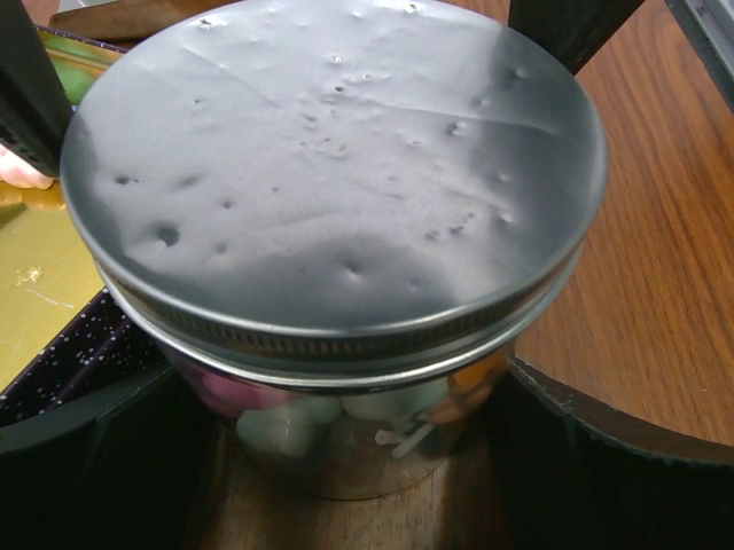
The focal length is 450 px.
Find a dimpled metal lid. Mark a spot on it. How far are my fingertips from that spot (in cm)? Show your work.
Where the fingertips would meet: at (349, 352), depth: about 14.8 cm
Dimpled metal lid: at (291, 169), depth: about 6.3 cm
Ahead = object depth - fingertip depth = 6.3 - 14.8 = -8.5 cm
Right of the fingertips: about -0.3 cm
Down from the fingertips: about -4.0 cm
Distance = sqrt(ahead^2 + right^2 + down^2) = sqrt((-8.5)^2 + (-0.3)^2 + (-4.0)^2) = 9.4 cm
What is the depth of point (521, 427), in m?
0.104
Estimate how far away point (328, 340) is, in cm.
5.0
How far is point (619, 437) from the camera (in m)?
0.074
